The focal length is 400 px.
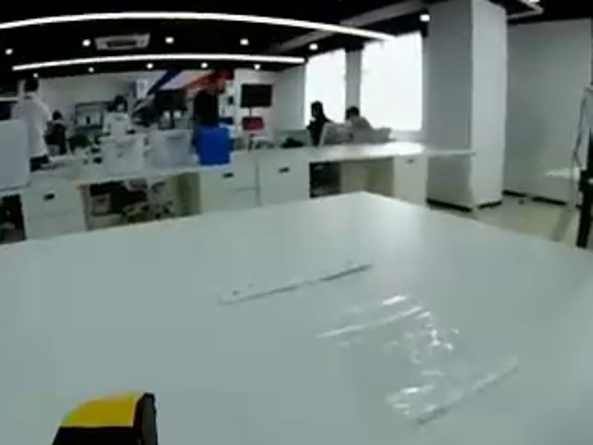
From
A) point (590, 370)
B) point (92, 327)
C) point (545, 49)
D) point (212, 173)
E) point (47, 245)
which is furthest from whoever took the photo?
point (545, 49)

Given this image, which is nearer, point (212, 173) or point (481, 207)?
point (212, 173)

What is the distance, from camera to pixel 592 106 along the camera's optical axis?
75.4 cm

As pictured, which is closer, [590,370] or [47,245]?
[590,370]

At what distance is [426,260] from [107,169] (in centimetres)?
200.1

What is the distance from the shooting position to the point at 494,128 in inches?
171.83

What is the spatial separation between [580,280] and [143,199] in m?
4.305

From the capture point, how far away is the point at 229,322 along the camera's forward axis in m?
0.562

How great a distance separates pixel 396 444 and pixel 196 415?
19.9 centimetres

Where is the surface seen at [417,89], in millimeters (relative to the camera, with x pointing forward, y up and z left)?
(5336, 1937, -1696)

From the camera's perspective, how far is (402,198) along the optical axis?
339.6 cm

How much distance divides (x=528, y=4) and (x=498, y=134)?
72.31 inches

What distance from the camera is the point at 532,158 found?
4473 mm

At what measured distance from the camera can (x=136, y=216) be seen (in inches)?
160.18

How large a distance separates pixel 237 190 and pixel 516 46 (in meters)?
4.356

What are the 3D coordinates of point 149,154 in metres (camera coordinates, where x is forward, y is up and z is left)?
(2.397, 0.413, 0.953)

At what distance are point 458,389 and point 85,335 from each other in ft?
1.667

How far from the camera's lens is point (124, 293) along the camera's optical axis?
0.663 meters

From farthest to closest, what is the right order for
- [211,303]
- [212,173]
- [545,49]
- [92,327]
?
[545,49] → [212,173] → [211,303] → [92,327]

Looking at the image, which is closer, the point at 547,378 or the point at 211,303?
the point at 547,378

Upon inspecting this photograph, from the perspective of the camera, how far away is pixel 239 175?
2549mm

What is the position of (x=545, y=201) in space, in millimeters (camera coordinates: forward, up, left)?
(4424, 260, -3187)

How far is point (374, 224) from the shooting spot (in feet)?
3.426
